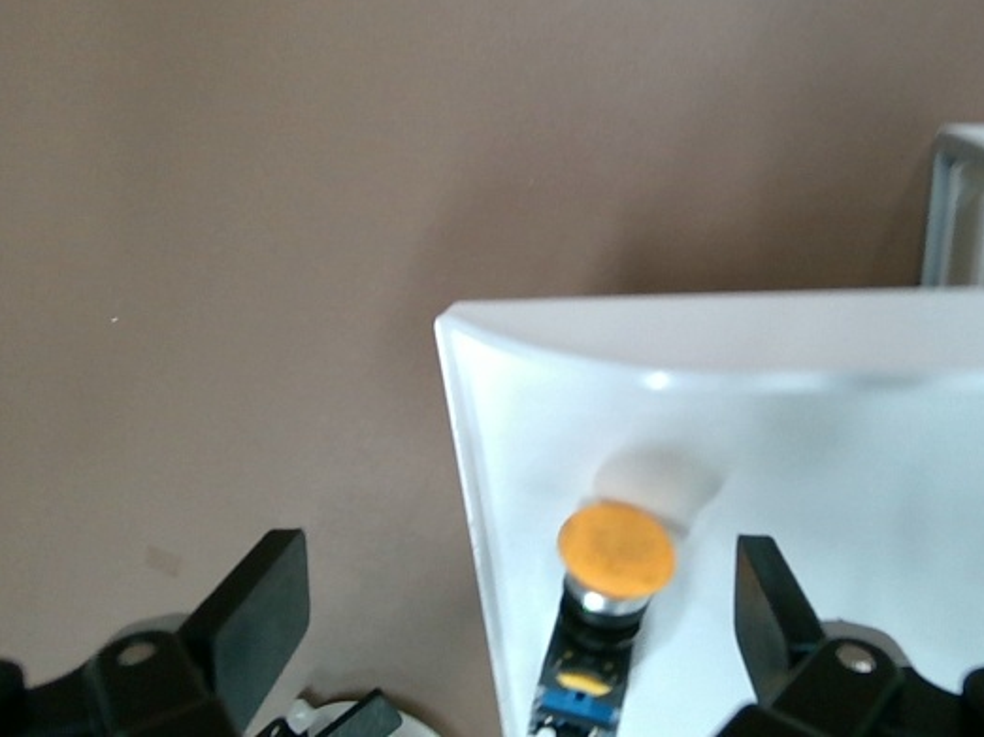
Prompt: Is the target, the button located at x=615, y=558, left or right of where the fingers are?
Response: right

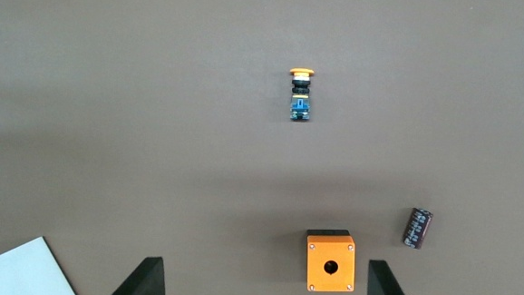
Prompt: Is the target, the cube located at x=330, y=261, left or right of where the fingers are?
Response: right

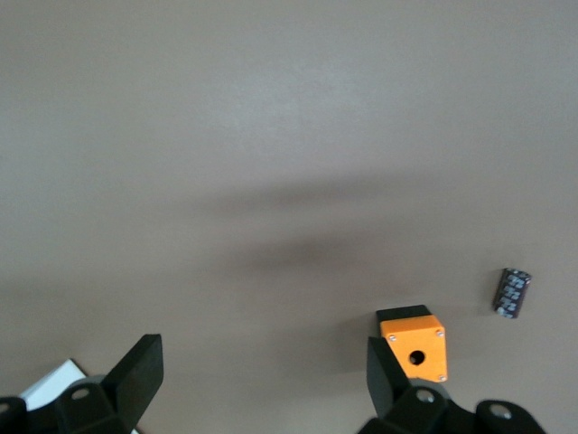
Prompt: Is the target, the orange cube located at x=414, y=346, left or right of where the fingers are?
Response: right

